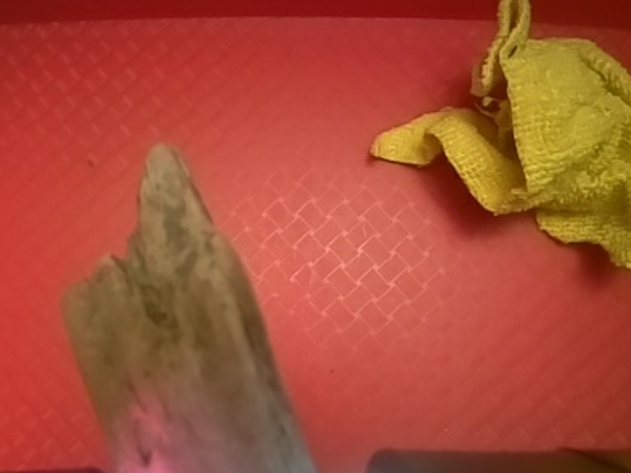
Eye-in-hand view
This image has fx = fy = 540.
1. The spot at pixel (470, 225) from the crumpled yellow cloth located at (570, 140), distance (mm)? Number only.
49
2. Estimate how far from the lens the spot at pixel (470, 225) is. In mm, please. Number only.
201
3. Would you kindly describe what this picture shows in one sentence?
A rough, weathered-looking piece of wood and a crumpled yellow cloth are on a red surface with a woven-style texture, with part of a dark object at the bottom edge.
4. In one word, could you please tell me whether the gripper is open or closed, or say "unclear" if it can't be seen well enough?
Unclear
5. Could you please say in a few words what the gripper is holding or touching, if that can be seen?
Can't tell from this view
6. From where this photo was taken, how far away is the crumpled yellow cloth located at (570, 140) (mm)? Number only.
160
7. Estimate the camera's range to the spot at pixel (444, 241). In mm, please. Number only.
199
